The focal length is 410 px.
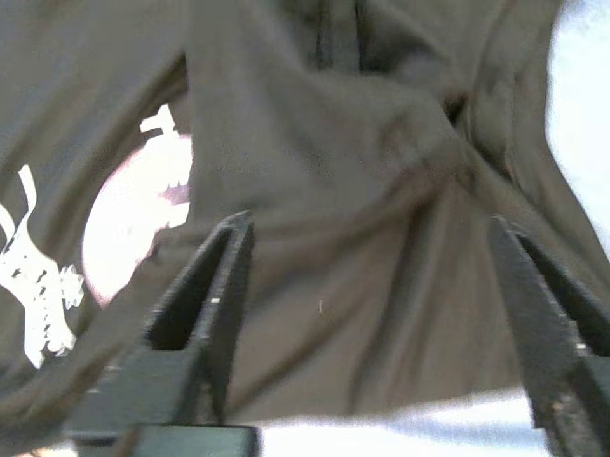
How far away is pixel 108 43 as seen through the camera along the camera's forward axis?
211 millimetres

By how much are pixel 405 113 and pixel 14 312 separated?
10.09 inches

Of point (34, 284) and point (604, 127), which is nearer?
point (604, 127)

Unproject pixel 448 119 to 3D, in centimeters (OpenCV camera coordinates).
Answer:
(6.1, -4.6, 17.0)

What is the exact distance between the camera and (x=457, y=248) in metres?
0.179

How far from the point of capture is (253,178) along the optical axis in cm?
19.2

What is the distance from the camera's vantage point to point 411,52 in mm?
169

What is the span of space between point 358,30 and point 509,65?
0.212ft

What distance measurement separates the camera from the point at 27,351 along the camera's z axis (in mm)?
267

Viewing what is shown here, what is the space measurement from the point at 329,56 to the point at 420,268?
0.104 metres

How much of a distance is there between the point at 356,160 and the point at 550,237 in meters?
0.088

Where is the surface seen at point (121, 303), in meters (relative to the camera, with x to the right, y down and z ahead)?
(-0.102, 0.042, 0.239)

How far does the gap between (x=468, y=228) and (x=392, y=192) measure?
0.038m

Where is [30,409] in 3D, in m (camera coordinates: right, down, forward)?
(-0.173, 0.115, 0.274)

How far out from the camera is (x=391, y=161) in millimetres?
175

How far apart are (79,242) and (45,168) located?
0.142 feet

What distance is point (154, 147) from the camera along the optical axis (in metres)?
0.216

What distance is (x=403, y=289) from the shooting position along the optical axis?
0.194m

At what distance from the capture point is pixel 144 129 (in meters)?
0.216

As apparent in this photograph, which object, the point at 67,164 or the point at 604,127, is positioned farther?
the point at 67,164

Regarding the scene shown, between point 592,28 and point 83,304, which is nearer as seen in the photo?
point 592,28
